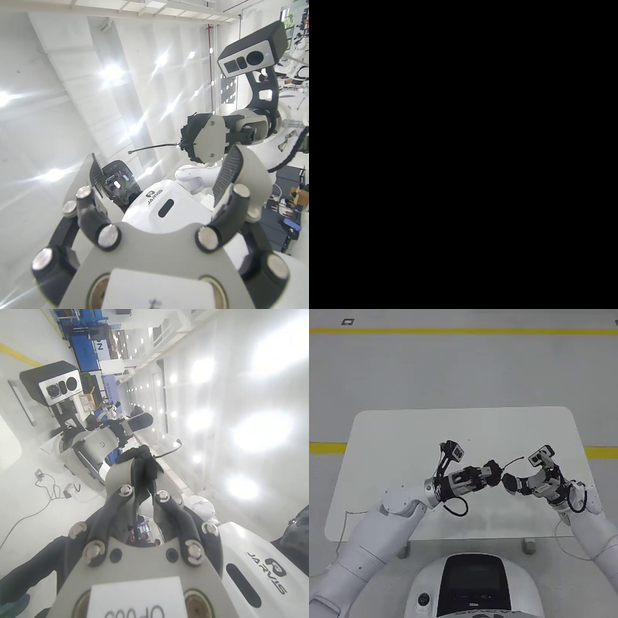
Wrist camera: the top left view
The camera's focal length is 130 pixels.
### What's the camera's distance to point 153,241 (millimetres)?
about 66 millimetres

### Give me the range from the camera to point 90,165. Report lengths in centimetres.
about 11.2 centimetres

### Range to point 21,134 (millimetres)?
about 2239 millimetres

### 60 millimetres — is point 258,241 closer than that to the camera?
no

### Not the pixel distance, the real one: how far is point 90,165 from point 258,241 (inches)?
about 4.8 inches

